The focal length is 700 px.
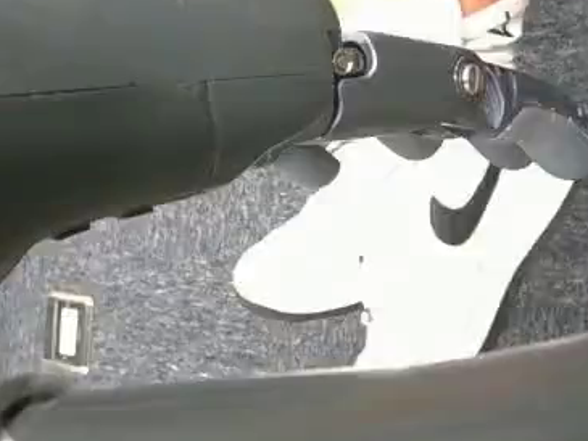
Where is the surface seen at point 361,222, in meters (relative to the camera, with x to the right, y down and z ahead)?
(0.043, 0.002, 0.434)

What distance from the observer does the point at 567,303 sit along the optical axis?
0.51 meters

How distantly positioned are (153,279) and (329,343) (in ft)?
0.88

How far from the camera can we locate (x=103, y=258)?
93.6 centimetres

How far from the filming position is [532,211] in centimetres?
40.6

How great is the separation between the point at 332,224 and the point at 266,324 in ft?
1.10

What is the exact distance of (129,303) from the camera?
2.950 feet

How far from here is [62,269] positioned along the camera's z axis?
0.98 meters

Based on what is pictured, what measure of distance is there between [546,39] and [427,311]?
268mm

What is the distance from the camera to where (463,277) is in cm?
39.9

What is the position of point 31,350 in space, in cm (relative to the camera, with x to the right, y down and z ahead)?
(-36.3, 18.3, 100.9)

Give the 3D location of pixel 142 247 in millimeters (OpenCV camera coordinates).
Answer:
(-185, 34, 895)

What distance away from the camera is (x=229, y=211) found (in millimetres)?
816

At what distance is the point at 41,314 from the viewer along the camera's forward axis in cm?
100.3

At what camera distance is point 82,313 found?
3.115ft
